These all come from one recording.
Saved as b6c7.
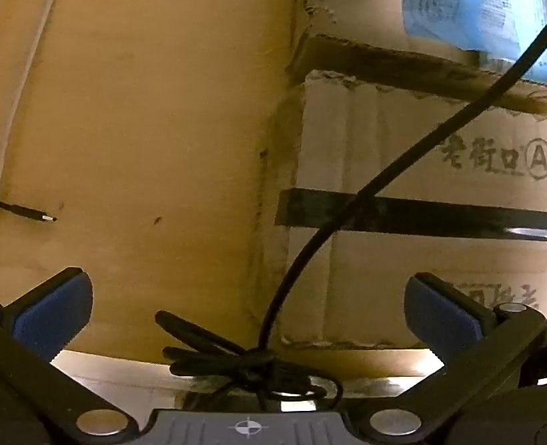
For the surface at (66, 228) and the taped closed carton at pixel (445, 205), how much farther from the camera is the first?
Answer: Depth difference is 5.0 centimetres.
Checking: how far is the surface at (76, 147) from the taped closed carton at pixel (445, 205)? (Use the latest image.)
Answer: My estimate is 22.4 centimetres.
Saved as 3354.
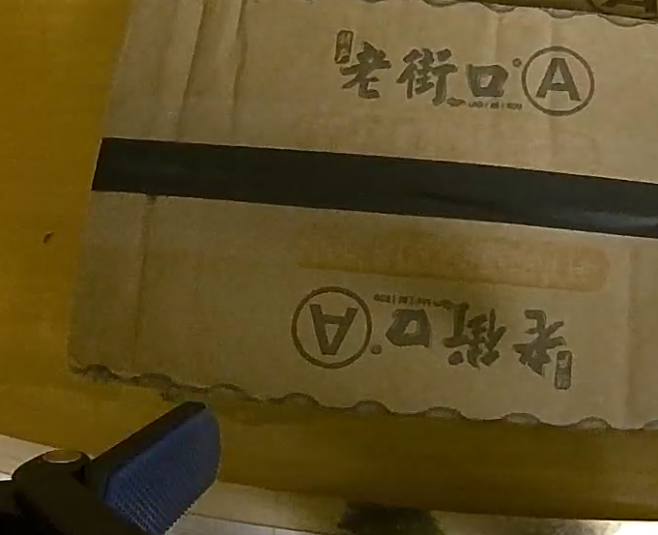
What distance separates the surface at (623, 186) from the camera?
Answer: Roughly 20.3 centimetres from the viewpoint.
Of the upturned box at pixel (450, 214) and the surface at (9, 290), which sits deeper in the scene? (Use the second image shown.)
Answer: The farther one is the surface at (9, 290).
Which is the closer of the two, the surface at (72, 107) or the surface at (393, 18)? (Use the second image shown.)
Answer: The surface at (393, 18) sits closer.
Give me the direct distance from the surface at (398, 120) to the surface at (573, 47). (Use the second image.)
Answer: It comes to 6.1 centimetres.
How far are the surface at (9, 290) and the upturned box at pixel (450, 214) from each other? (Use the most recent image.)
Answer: Looks like 21.9 centimetres.
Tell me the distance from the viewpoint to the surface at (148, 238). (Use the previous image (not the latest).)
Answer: Depth: 30.6 centimetres.
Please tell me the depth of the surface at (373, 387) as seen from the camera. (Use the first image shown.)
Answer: Estimated at 32.8 centimetres.
